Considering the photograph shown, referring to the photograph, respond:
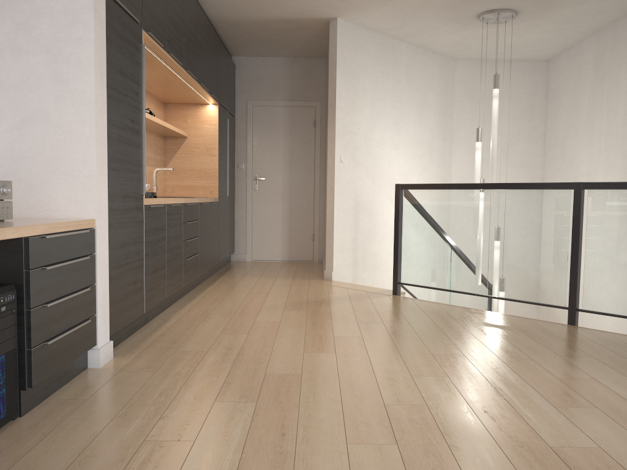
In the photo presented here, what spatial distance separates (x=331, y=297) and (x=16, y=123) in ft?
9.41

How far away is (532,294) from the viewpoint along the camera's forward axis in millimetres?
4026

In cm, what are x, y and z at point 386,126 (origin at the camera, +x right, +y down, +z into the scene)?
(83, -124, 619)

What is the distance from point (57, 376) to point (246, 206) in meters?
4.96

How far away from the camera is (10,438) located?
76.0 inches

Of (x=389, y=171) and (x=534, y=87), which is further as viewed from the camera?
(x=534, y=87)

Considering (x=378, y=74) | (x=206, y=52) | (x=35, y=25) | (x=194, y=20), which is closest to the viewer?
(x=35, y=25)

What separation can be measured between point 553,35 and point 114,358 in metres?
5.64

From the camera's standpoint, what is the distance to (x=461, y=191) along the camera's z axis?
4.41 m

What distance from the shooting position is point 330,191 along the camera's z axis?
569 cm

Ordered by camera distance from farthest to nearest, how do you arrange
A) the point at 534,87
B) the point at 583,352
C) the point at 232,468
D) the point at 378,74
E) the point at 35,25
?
the point at 534,87
the point at 378,74
the point at 583,352
the point at 35,25
the point at 232,468

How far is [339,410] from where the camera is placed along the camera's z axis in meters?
2.22

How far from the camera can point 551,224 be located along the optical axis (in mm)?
3905

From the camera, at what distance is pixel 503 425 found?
6.90 feet

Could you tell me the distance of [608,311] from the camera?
3.66m

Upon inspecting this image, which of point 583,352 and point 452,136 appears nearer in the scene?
point 583,352

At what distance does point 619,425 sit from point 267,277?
412 cm

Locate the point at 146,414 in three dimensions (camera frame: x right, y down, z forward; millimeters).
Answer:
(-667, 713, 2163)

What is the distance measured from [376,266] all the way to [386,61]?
2322 millimetres

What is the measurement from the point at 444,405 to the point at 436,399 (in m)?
0.06

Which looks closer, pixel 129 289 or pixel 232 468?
pixel 232 468

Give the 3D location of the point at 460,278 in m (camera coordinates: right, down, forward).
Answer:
(1.21, 0.36, 4.45)

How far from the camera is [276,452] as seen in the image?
185cm
